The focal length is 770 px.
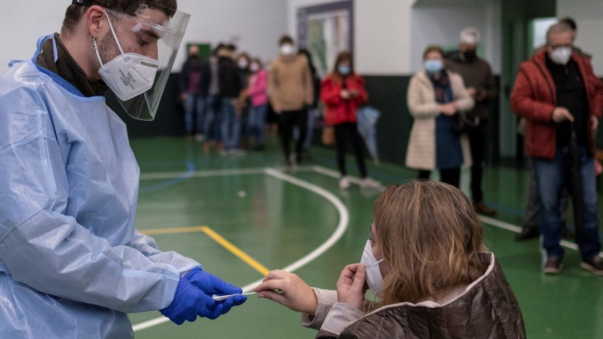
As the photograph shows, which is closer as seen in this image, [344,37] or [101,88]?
[101,88]

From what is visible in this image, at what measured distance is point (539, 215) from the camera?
584cm

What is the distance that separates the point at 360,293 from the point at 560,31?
3853mm

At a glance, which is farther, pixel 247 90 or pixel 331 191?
pixel 247 90

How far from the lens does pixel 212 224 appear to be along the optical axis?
726 cm

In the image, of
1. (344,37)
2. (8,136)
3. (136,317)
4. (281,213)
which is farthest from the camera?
(344,37)

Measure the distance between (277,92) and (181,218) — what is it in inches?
141

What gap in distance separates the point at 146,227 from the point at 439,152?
2.77 metres

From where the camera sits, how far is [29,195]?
1616 mm

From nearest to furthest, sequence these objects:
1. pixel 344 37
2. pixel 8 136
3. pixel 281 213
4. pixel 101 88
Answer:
pixel 8 136, pixel 101 88, pixel 281 213, pixel 344 37

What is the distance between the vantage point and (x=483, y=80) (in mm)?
7828

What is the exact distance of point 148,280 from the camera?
5.84ft

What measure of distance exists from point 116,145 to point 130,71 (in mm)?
188

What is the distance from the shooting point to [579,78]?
18.1ft

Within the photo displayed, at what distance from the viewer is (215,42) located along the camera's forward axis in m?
16.1

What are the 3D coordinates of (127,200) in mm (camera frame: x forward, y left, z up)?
(1888, 424, -75)

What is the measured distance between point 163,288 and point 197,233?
511 cm

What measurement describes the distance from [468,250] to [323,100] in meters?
7.30

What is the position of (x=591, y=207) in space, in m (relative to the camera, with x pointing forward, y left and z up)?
(5.46, -2.07, -0.27)

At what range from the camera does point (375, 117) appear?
11.0 metres

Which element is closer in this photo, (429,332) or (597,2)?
(429,332)

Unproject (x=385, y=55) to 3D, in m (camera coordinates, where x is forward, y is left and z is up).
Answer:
(11.51, -1.26, 1.70)

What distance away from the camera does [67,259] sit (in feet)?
5.34
